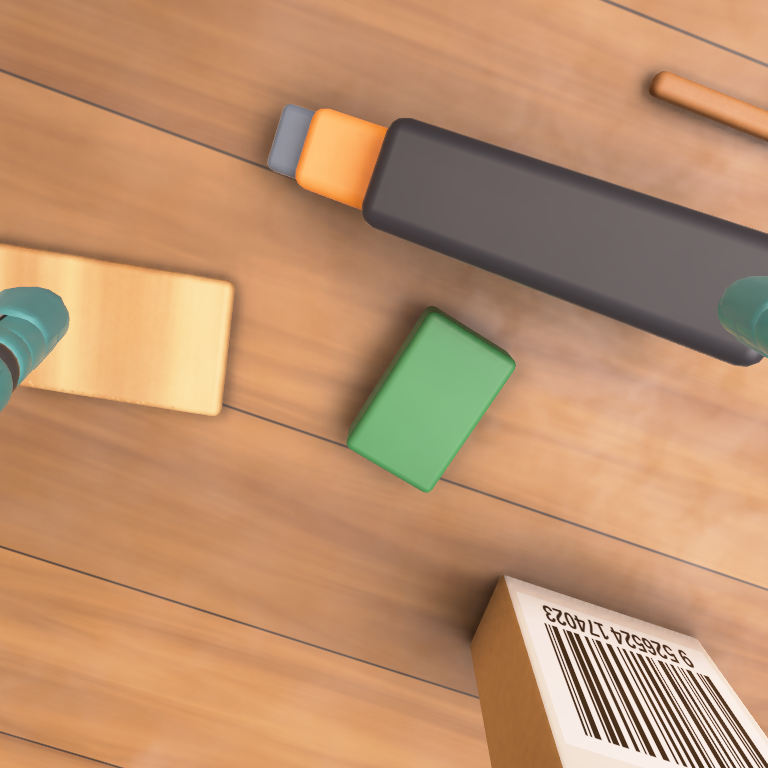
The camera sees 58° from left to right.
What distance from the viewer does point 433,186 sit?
0.261 m

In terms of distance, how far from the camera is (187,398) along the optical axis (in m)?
0.346

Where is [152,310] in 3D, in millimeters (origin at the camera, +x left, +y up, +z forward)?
(113, 36, 335)

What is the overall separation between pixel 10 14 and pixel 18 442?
207 mm

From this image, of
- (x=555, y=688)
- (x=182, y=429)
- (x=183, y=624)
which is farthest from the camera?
(x=183, y=624)

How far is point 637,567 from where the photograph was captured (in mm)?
377

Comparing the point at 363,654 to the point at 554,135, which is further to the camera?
the point at 363,654

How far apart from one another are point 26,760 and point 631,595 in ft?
1.217

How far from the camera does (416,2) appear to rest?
30.9 centimetres

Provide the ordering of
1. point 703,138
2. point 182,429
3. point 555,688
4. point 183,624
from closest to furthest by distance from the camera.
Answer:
point 555,688, point 703,138, point 182,429, point 183,624

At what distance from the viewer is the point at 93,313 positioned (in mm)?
335

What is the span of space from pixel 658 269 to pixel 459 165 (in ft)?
0.267

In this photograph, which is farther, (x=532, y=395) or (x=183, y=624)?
(x=183, y=624)

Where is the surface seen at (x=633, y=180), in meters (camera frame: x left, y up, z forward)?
(-0.119, 0.097, 0.327)

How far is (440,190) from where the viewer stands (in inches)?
10.24

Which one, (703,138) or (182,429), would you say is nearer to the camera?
(703,138)

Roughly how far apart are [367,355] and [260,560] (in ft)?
0.427

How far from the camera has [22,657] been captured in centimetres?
39.5

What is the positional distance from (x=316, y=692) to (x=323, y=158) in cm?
29.6

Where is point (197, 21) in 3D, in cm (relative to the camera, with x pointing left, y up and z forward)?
(8.5, 16.5, 31.2)

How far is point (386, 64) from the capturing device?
315mm

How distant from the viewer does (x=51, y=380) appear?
0.344 meters

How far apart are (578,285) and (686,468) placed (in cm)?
16.7
